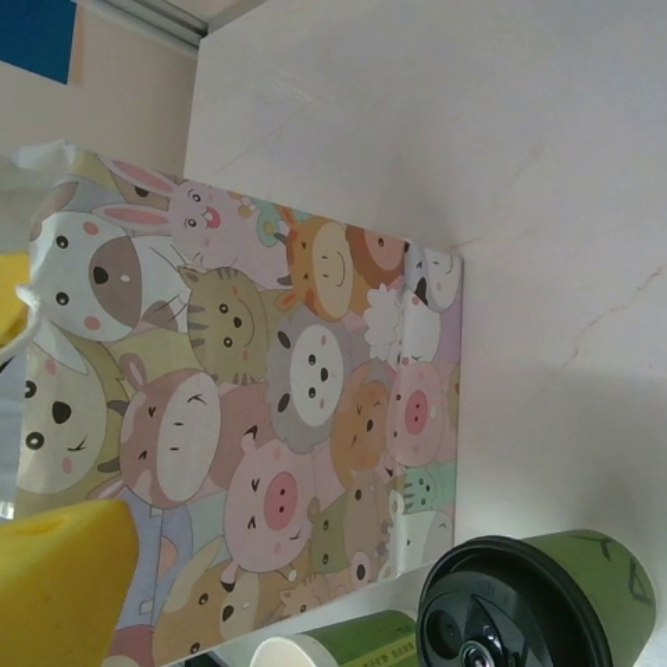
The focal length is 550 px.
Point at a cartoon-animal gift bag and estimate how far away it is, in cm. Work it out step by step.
Position in the image: (243, 357)
Endpoints: (230, 639), (247, 196)
Apparent size = √((247 - 230)² + (639 - 196)²) = 443 px
Actual size ≈ 19.9 cm
Depth = focal length · actual size / apparent size = 550 · 19.9 / 443 = 24.7 cm
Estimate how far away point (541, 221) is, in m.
0.351
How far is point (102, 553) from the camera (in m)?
0.086
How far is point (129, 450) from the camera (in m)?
0.204
